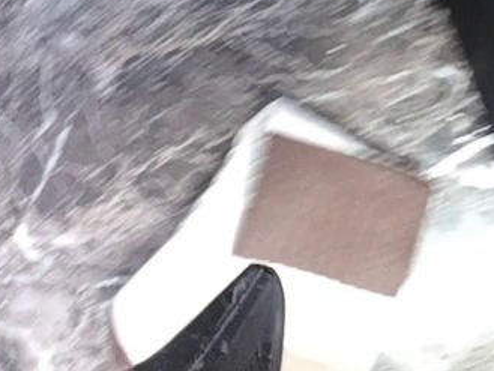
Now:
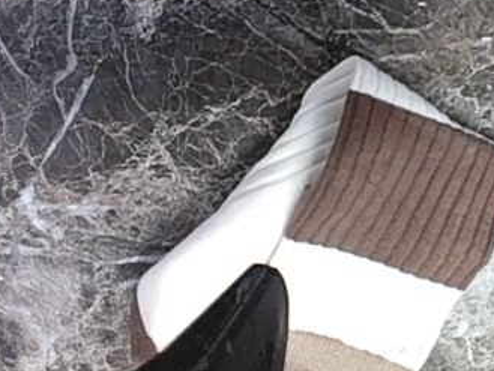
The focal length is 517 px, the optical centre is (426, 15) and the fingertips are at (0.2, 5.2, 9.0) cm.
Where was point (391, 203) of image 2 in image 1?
[318, 225]
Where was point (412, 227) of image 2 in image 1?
[338, 245]
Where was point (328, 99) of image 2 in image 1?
[260, 137]
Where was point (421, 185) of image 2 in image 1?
[342, 210]
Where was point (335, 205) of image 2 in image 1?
[272, 227]
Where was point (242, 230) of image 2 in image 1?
[197, 252]
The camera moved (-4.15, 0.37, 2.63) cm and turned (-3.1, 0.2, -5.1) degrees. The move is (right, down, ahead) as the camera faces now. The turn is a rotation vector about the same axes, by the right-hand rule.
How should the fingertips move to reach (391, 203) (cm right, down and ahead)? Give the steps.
Match in image 1: (318, 225)
Lens distortion: too large to triangulate
Depth ≈ 18.2 cm
Right of the camera ≈ -1.3 cm
Down from the camera ≈ 6.9 cm
Offset = (right, down, depth) − fingertips = (-1.3, 6.9, 18.2) − (0.2, 5.2, 9.0) = (-1.5, 1.7, 9.2) cm
If I closed now, would that point be between the fingertips? no
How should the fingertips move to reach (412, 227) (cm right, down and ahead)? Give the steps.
Match in image 1: (338, 245)
Lens distortion: too large to triangulate
Depth ≈ 18.6 cm
Right of the camera ≈ -0.5 cm
Down from the camera ≈ 8.1 cm
Offset = (right, down, depth) − fingertips = (-0.5, 8.1, 18.6) − (0.2, 5.2, 9.0) = (-0.7, 2.9, 9.6) cm
If I closed now, would that point be between the fingertips? no
